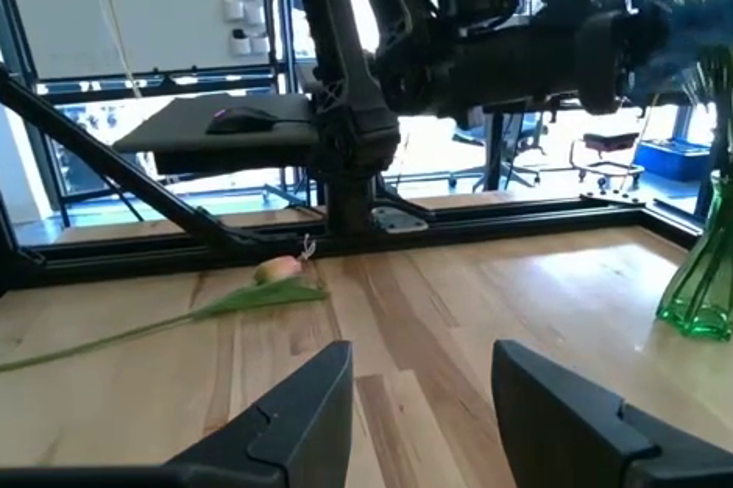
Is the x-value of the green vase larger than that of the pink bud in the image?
Yes
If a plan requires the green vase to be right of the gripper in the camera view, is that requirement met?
Yes
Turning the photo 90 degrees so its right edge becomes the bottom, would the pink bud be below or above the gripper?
Above
